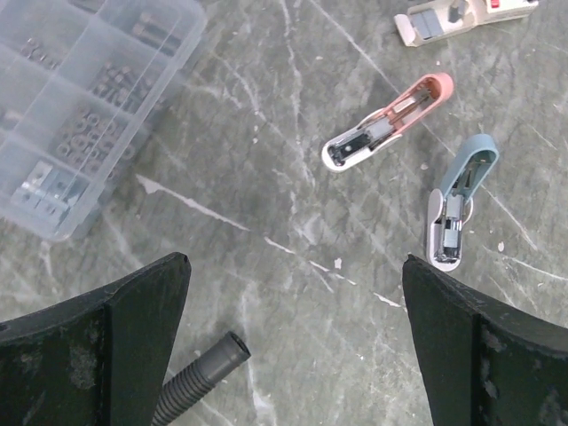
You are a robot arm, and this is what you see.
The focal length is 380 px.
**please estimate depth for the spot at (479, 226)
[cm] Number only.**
31.7

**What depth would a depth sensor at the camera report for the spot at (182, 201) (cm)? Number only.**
31.3

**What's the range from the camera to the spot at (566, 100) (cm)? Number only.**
33.6

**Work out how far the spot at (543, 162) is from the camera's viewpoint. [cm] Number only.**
32.7

